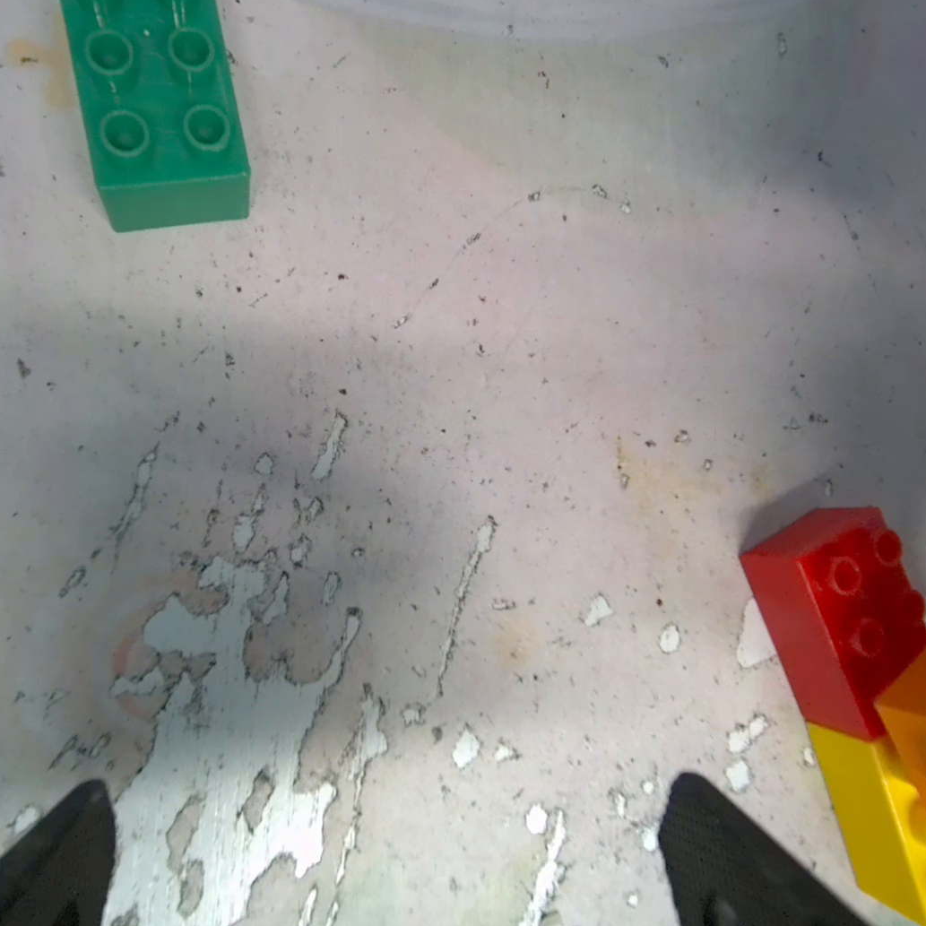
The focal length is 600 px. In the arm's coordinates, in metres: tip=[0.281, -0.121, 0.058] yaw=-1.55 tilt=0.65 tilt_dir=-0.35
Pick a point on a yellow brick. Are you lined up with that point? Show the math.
Yellow brick: pixel (925, 869)
Spot straight below the gripper: (334, 698)
Gap right in the picture ~ 0.148 m
Gap up in the picture ~ -0.043 m
Picture right, in the arm's axes = (cos(yaw), sin(yaw)) = (cos(-1.55), sin(-1.55)) = (0.021, -1.000)
Picture up, in the arm's axes = (-sin(yaw), cos(yaw)) = (1.000, 0.021)
Move = gap right * picture right + gap up * picture up = 0.148 * (0.021, -1.000) + (-0.043) * (1.000, 0.021) = (-0.040, -0.149) m
Target = tip + move = (0.281, -0.121) + (-0.040, -0.149) = (0.241, -0.270) m
Distance to move = sqrt((-0.040)**2 + (-0.149)**2) = 0.154 m
Lined up (within 0.02 m)? 0.154 >= 0.02, so no
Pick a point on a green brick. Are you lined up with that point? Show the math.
Green brick: pixel (149, 52)
Spot straight below the gripper: (334, 698)
Gap right in the picture ~ -0.045 m
Gap up in the picture ~ 0.131 m
Picture right, in the arm's axes = (cos(yaw), sin(yaw)) = (cos(-1.55), sin(-1.55)) = (0.021, -1.000)
Picture up, in the arm's axes = (-sin(yaw), cos(yaw)) = (1.000, 0.021)
Move = gap right * picture right + gap up * picture up = -0.045 * (0.021, -1.000) + 0.131 * (1.000, 0.021) = (0.130, 0.048) m
Target = tip + move = (0.281, -0.121) + (0.130, 0.048) = (0.411, -0.073) m
Distance to move = sqrt(0.130**2 + 0.048**2) = 0.139 m
Lined up (within 0.02 m)? 0.139 >= 0.02, so no
